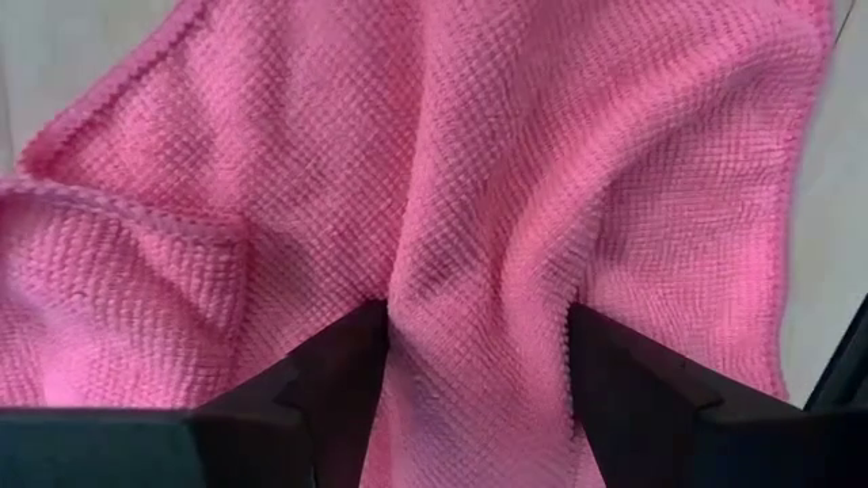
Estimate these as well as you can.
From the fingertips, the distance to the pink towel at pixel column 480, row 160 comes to 4.2 centimeters.
